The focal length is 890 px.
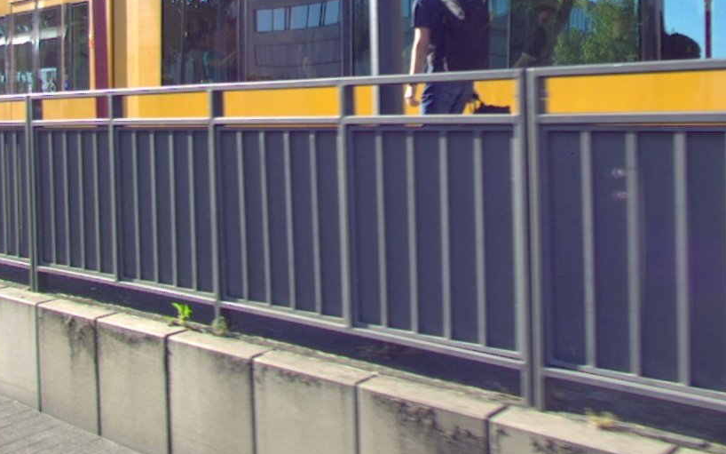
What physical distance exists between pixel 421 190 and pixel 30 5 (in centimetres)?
1204

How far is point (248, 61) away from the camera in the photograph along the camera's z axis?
10.2 meters

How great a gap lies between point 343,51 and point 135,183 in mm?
5472

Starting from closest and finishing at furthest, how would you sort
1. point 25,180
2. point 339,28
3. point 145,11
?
point 25,180, point 339,28, point 145,11

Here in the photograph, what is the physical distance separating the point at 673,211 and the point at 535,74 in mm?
523

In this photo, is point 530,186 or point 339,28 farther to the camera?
point 339,28

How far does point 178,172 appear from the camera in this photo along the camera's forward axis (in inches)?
141

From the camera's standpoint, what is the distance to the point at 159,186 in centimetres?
368

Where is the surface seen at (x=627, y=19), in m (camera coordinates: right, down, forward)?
(2.18, -1.66, 7.16)

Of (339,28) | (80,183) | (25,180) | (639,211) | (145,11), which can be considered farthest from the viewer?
(145,11)

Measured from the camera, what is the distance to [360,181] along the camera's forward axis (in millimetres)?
2931

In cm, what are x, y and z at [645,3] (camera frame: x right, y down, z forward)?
(227, -174, 693)

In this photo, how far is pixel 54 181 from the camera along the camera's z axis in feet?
13.9

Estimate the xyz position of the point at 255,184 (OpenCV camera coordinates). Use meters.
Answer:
(-0.40, -0.16, 3.32)

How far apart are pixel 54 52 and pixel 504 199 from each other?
11512 millimetres

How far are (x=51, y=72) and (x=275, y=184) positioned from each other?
39.3 feet

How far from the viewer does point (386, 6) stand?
116 inches

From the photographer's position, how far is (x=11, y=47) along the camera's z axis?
45.0ft

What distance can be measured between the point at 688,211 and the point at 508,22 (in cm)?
372

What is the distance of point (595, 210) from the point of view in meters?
2.42

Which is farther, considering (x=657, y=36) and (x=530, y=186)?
(x=657, y=36)

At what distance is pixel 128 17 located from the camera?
1157cm

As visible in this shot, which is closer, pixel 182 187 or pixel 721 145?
pixel 721 145
